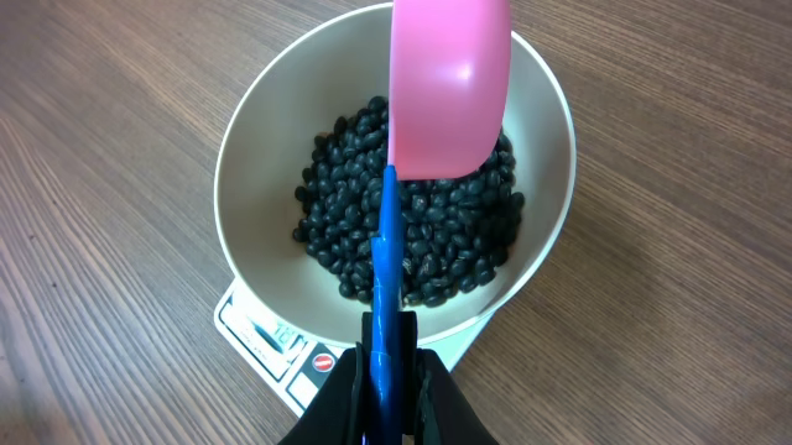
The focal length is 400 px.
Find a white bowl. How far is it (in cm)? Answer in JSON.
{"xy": [323, 78], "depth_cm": 23.0}
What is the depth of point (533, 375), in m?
0.233
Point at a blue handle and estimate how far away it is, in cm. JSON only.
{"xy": [386, 420], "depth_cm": 7.7}
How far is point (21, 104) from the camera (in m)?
0.429
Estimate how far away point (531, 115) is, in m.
0.191
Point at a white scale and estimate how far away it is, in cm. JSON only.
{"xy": [292, 360], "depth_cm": 25.6}
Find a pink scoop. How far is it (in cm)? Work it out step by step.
Pixel: (452, 32)
Edge pixels: (390, 89), (506, 89)
Apparent size = 506 - 390 = 116 px
Real size ≈ 3.3 cm
Depth = focal length × real size / apparent size = 400 × 3.3 / 116 = 11.4 cm
